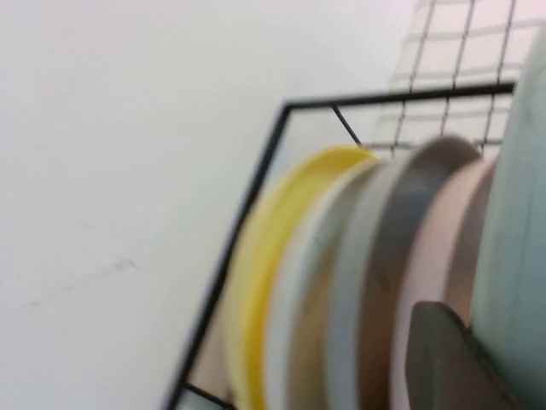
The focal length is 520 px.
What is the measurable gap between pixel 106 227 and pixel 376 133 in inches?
14.51

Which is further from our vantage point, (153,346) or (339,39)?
(339,39)

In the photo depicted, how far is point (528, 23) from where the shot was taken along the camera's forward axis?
0.565 metres

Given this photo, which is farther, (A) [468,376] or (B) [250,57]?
(B) [250,57]

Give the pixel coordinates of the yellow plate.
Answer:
(258, 278)

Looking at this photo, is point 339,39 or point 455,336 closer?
point 455,336

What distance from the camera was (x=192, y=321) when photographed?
369 millimetres

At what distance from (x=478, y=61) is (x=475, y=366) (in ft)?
1.825

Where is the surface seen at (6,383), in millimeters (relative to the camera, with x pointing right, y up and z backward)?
(-138, -89, -270)

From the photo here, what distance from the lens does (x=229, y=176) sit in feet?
1.299

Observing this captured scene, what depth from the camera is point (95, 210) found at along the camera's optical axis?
308 millimetres

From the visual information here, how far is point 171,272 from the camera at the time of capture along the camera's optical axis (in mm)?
352

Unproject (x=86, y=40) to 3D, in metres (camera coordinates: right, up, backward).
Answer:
(-0.111, 0.100, -0.308)

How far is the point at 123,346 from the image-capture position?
0.322 metres

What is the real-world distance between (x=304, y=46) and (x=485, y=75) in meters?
0.213

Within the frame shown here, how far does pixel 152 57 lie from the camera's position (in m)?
0.342

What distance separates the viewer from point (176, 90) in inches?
14.00
